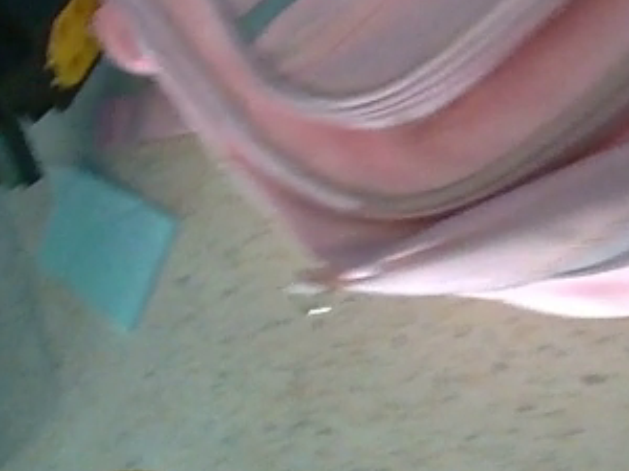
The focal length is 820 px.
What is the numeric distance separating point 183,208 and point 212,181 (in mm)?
19

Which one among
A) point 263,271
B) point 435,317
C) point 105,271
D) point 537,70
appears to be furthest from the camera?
point 105,271

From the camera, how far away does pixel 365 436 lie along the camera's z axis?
278 millimetres

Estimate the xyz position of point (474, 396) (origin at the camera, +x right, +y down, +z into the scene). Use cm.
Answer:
(5.1, 5.1, 25.5)

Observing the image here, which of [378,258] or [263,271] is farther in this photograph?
[263,271]

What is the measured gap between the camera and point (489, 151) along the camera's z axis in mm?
194

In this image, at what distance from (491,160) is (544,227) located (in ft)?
0.077

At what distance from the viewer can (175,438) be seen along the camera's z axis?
0.333 m

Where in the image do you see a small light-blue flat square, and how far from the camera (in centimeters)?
(107,243), 38.0 centimeters

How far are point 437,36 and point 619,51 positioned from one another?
4.3 cm

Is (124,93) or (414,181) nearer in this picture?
(414,181)

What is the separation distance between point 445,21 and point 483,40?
0.011 meters

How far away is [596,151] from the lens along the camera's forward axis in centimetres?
18.3

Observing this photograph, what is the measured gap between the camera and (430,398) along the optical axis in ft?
0.870

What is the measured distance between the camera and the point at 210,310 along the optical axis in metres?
0.334

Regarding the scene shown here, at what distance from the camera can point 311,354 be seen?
0.981 ft

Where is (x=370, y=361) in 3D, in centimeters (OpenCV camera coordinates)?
(2.0, 4.3, 28.2)

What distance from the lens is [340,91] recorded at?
20.8 cm
